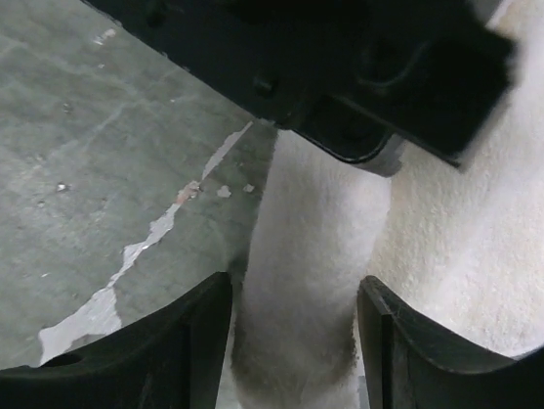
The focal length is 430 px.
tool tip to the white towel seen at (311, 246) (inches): 1.0
